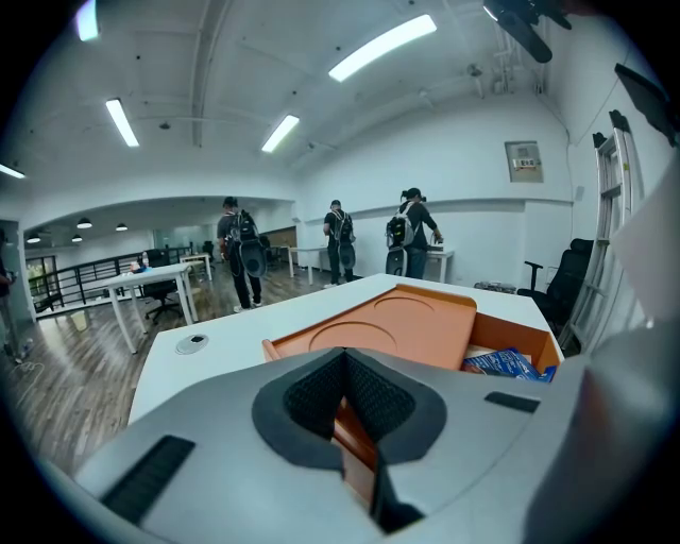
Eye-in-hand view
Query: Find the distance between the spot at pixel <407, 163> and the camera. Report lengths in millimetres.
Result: 2197
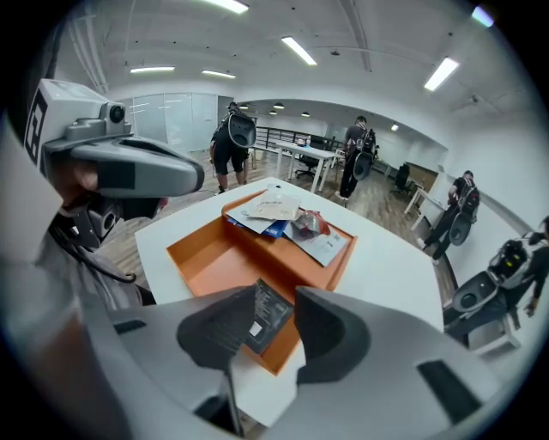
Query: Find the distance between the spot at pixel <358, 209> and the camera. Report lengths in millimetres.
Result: 2131
